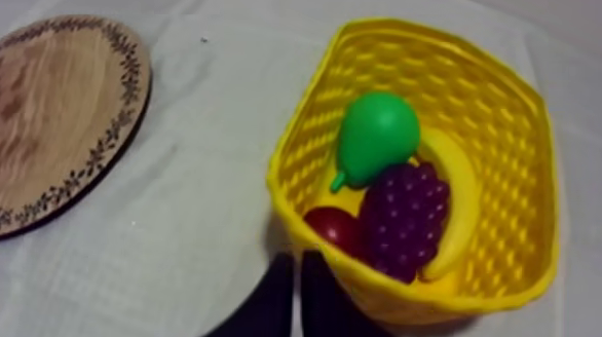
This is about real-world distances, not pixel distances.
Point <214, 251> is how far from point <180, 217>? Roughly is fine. 4 centimetres
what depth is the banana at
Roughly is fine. 30 centimetres
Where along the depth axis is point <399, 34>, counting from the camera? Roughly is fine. 30 centimetres
